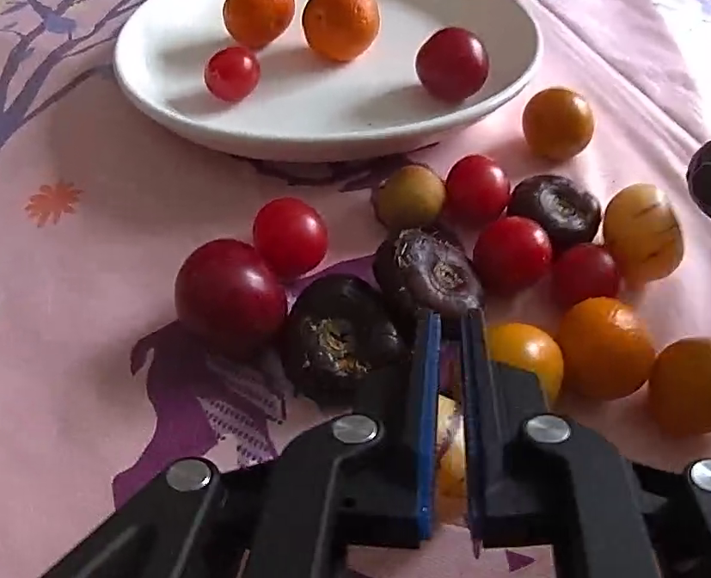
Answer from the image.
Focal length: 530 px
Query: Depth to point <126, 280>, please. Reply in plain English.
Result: It's roughly 21.0 cm from the lens.
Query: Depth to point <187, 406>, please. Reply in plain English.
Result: It's roughly 18.0 cm from the lens.
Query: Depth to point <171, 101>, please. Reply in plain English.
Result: It's roughly 26.3 cm from the lens.
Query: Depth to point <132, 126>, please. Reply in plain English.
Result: It's roughly 26.8 cm from the lens.
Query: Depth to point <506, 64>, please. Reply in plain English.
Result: It's roughly 27.3 cm from the lens.
